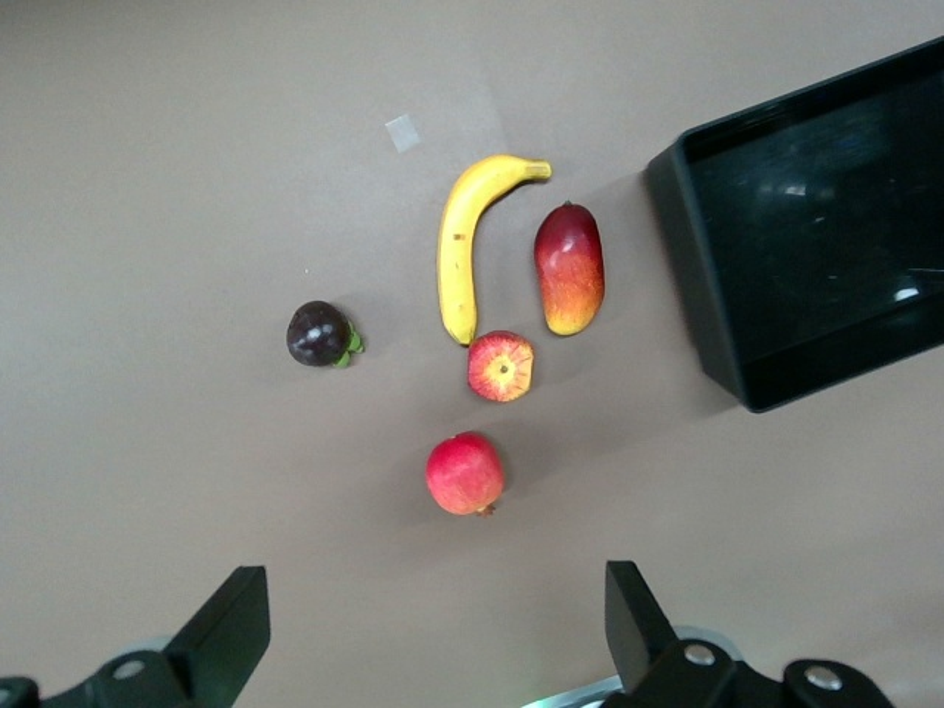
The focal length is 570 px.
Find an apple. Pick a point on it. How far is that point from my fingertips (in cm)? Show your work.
Where the fingertips would meet: at (440, 576), depth ≈ 16.4 cm
Apple: at (499, 354), depth ≈ 52.6 cm
Forward = object depth - fingertip depth = 52.6 - 16.4 = 36.2 cm
Right of the fingertips ≈ 3.1 cm
Down from the fingertips ≈ -6.7 cm
Total distance = sqrt(forward^2 + right^2 + down^2) = sqrt(36.2^2 + 3.1^2 + (-6.7)^2) = 36.9 cm
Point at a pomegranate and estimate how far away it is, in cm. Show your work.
Pixel: (463, 465)
Edges: (465, 432), (465, 514)
Size in pixels = 514 - 432 = 82 px
True size ≈ 7.9 cm
Distance = focal length * true size / size in pixels = 570 * 7.9 / 82 = 54.9 cm
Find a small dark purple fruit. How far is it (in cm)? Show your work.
Pixel: (322, 338)
Edges: (297, 312), (345, 365)
Size in pixels = sqrt((345 - 297)^2 + (365 - 312)^2) = 72 px
True size ≈ 6.9 cm
Distance = focal length * true size / size in pixels = 570 * 6.9 / 72 = 54.6 cm
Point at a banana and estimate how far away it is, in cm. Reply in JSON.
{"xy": [493, 176], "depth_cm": 52.1}
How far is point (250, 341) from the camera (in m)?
0.58
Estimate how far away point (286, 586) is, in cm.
62.9
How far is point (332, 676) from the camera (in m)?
0.65
